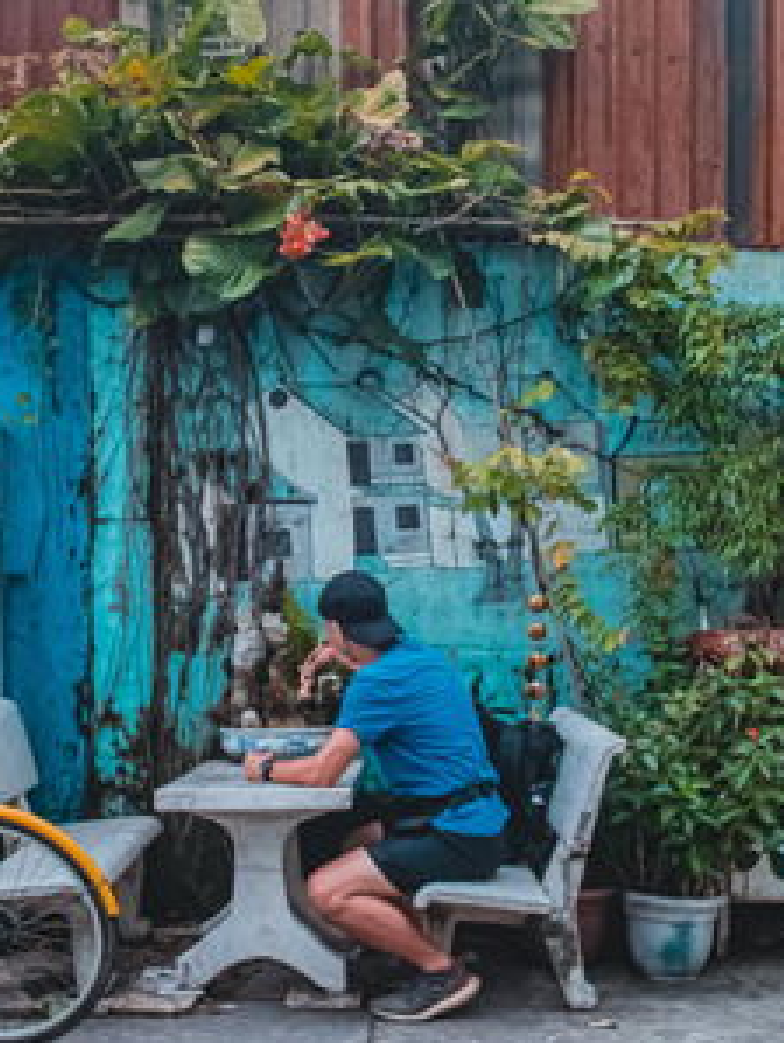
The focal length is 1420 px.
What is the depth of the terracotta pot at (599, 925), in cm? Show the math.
Edges: (592, 887), (592, 963)
Physical span: about 31.6 cm
Apparent span = 963 - 887 = 76 px
Distance = focal length * physical span / apparent span = 1420 * 31.6 / 76 = 590.4 cm
